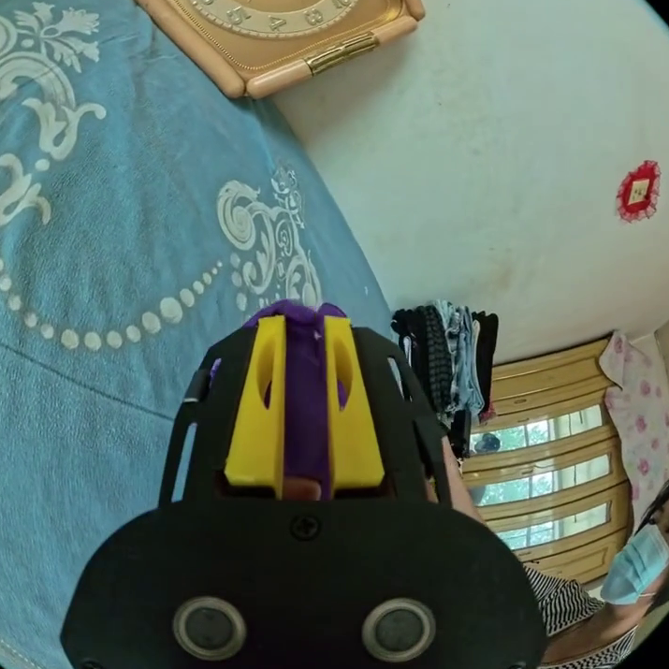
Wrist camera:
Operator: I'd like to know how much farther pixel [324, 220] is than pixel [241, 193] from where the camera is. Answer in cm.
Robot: 24.8
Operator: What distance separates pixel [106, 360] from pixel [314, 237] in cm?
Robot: 41.4
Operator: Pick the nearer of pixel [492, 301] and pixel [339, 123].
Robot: pixel [339, 123]
